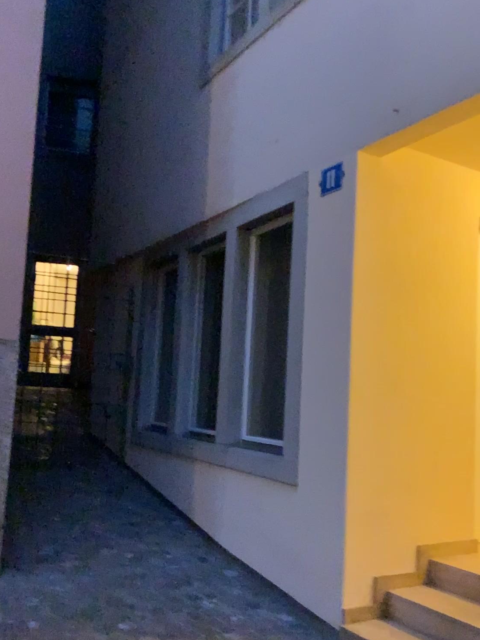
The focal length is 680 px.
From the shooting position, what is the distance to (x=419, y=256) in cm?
398

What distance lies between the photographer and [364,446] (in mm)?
3633

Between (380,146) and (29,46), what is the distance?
240 cm

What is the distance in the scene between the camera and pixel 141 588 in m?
3.89

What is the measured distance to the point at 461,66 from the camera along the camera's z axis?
3077mm

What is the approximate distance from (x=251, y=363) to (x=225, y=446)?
619mm

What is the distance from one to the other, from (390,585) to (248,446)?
4.36 ft

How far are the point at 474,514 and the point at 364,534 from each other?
3.82ft

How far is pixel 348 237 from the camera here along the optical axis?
371 centimetres

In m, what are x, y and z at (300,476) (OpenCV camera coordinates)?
(0.34, 0.88, 3.83)

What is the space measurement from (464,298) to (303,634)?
2195 millimetres

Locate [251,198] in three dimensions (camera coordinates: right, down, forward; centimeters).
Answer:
(8, -84, 471)

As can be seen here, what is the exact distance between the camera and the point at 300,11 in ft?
14.4

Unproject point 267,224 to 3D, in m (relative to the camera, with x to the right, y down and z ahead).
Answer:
(0.19, -0.64, 4.61)

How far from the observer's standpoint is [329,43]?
13.2 feet

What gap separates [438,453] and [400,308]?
89 centimetres

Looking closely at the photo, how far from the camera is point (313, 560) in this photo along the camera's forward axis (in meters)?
3.68

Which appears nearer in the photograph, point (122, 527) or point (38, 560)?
point (38, 560)

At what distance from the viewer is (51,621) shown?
132 inches
